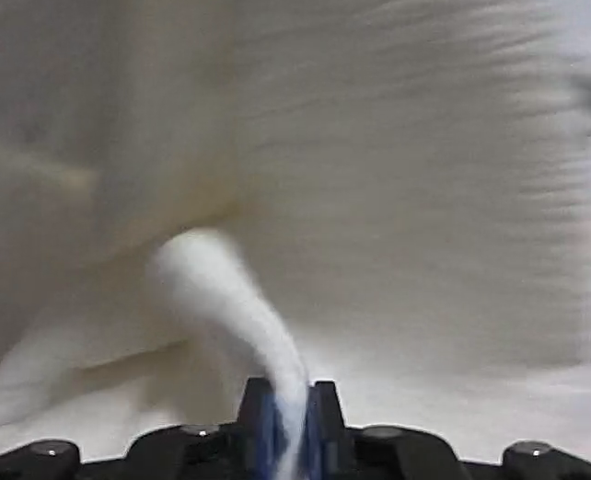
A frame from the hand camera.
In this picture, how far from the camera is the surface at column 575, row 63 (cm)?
60.1 centimeters
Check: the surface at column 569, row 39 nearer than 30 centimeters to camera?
no
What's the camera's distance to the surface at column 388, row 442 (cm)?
9.8 centimeters
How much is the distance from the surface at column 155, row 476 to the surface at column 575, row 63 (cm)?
62.4 centimeters
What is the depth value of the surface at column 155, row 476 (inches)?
3.2 inches
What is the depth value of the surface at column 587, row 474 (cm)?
8.2 centimeters
